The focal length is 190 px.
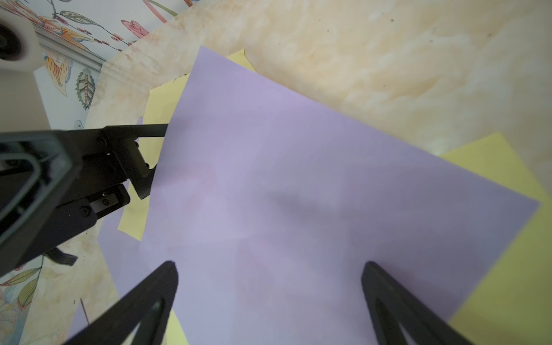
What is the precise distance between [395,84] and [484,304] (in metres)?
0.099

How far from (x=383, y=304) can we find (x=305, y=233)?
4.5cm

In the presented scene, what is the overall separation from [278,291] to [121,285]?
0.756 feet

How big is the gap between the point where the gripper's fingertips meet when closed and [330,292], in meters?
0.033

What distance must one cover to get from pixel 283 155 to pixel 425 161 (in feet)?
0.247

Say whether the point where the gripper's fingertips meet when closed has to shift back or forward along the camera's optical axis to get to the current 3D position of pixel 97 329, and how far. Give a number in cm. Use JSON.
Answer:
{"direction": "back", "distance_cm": 4.1}

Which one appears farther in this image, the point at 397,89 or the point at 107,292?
the point at 107,292

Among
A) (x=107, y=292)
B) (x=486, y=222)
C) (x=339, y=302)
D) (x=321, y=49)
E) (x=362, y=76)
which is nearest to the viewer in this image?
(x=486, y=222)

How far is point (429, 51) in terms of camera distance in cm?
10.2

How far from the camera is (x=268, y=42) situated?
0.173 meters

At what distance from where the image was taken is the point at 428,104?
97 mm

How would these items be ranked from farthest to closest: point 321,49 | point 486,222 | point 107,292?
point 107,292 → point 321,49 → point 486,222

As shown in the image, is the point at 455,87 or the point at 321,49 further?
the point at 321,49

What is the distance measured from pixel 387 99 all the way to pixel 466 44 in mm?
39

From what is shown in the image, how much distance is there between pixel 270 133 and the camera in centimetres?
13.7

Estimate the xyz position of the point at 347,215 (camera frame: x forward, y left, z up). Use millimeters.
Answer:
(103, -42, -24)

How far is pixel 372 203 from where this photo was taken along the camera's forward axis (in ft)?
0.322

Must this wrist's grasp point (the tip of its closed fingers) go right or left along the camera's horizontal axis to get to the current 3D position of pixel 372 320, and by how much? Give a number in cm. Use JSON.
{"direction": "right", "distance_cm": 4.8}

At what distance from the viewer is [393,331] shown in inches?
3.19

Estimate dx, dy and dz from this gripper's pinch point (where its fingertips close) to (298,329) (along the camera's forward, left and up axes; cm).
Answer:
(1.0, -1.5, -3.2)

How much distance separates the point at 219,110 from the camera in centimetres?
16.2

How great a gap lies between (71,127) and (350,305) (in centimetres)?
73.6

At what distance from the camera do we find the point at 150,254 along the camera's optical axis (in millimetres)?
195

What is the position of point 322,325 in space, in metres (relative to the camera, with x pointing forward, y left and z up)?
(0.099, -0.027, -0.076)

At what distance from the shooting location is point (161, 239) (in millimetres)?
184

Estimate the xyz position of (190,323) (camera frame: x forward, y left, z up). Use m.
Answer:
(0.150, 0.062, -0.114)
